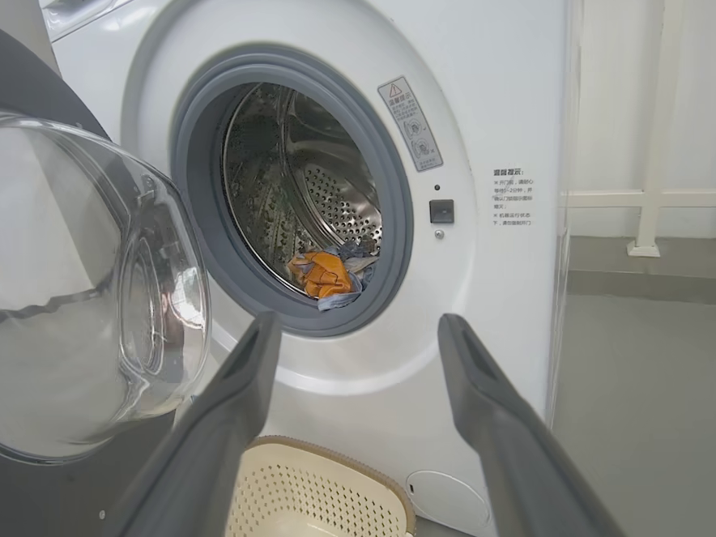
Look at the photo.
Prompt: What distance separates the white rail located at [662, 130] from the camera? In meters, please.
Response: 1.004 meters, roughly.

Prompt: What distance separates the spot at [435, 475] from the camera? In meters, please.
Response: 0.492 meters, roughly.

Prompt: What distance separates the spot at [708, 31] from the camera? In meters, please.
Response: 0.962 meters, roughly.

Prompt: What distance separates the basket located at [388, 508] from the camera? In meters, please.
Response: 0.479 meters, roughly.

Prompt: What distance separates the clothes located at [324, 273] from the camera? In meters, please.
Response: 0.577 meters, roughly.

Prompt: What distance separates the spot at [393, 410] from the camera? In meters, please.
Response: 0.478 meters, roughly.

